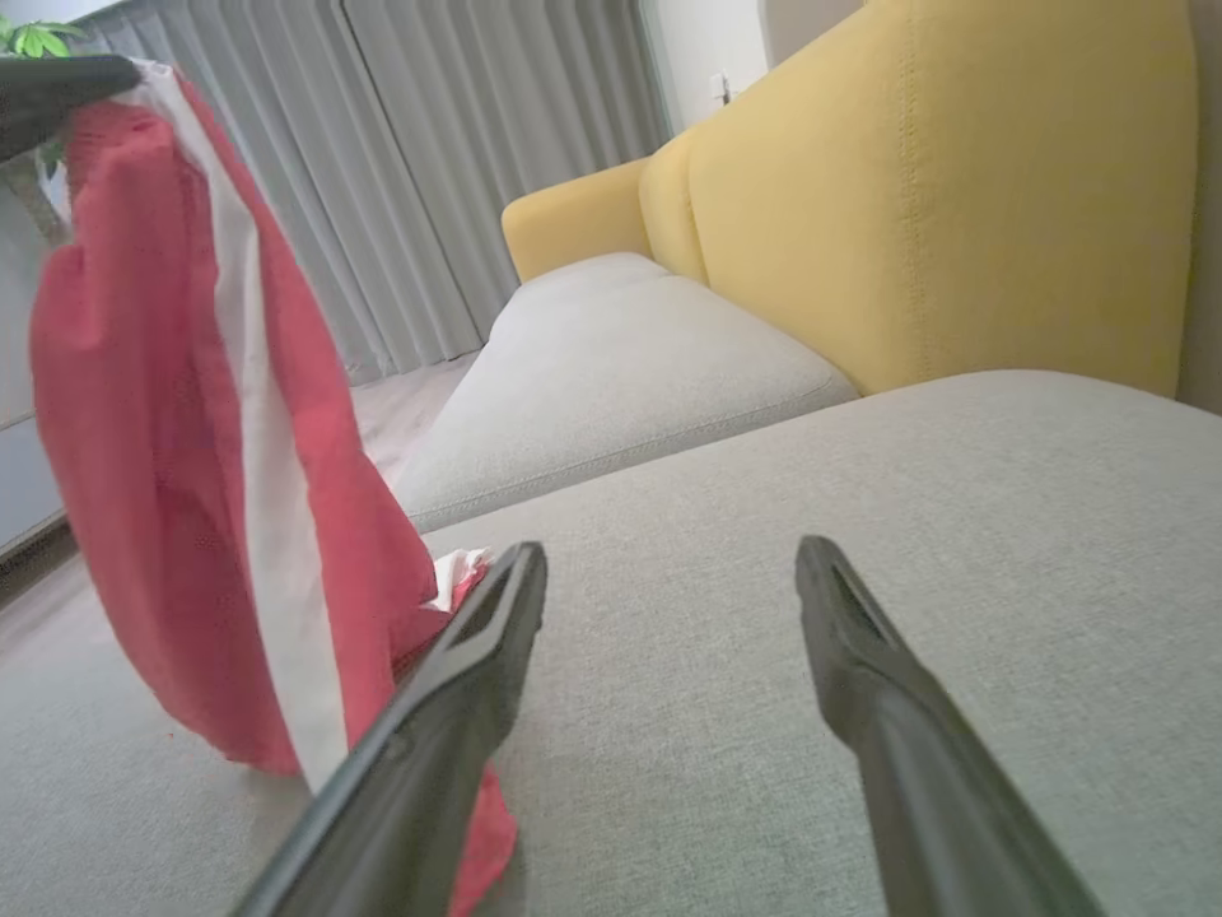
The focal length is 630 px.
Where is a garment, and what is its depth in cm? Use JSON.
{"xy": [257, 558], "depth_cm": 19.9}
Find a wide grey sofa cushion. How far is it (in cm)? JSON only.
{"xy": [630, 371], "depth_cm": 79.6}
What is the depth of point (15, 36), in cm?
234.4
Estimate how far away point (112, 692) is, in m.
0.387
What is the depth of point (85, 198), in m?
0.181
